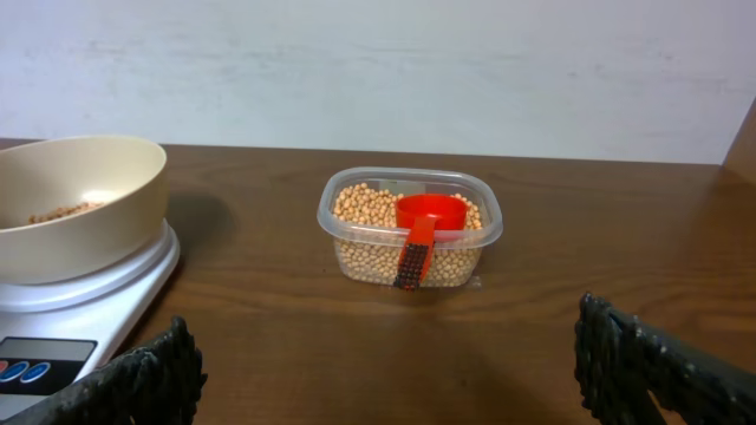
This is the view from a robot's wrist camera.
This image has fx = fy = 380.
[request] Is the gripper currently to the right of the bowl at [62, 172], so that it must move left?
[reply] Yes.
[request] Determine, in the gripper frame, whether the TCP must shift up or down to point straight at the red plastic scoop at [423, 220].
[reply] Down.
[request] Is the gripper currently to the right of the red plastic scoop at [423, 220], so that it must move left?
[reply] No.
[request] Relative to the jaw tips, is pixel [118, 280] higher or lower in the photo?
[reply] Higher.
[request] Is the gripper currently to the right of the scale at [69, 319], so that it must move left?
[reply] Yes.
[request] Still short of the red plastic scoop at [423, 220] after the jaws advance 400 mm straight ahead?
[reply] No.
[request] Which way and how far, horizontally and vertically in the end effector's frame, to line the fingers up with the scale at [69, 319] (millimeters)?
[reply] Left 225 mm and down 117 mm.
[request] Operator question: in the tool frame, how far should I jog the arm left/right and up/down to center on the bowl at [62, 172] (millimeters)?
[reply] Left 303 mm and down 48 mm.
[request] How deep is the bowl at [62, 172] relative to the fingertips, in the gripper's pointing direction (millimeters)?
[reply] 274 mm.
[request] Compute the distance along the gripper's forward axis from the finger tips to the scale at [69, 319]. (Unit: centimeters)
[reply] 14.7 cm.
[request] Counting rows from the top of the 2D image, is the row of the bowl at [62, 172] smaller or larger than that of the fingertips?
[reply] Smaller.
